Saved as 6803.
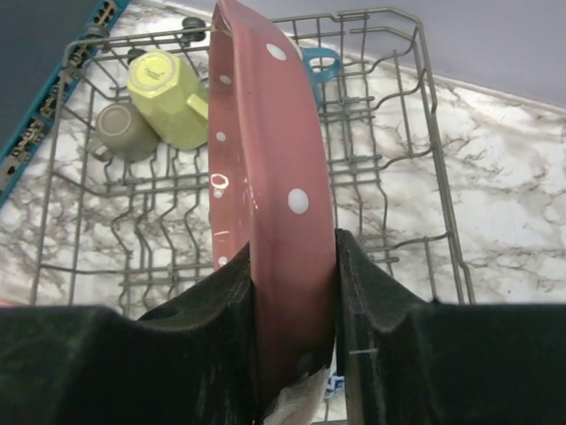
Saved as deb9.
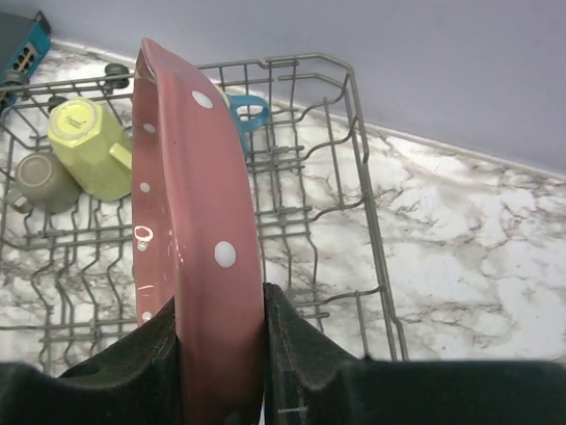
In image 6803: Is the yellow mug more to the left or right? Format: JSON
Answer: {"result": "left"}
